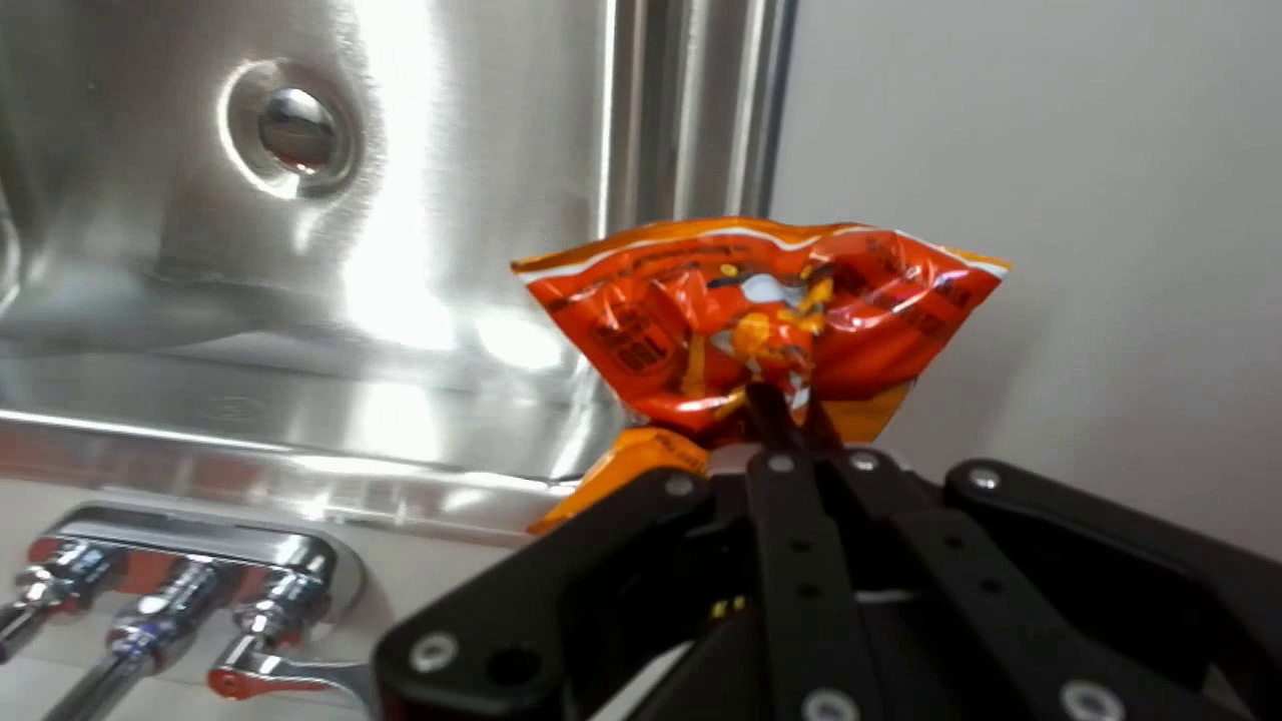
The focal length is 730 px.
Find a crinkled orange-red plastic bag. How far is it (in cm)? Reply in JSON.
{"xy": [705, 306], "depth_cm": 15.6}
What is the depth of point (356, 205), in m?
0.379
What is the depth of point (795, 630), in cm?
8.0
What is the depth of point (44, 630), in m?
0.347
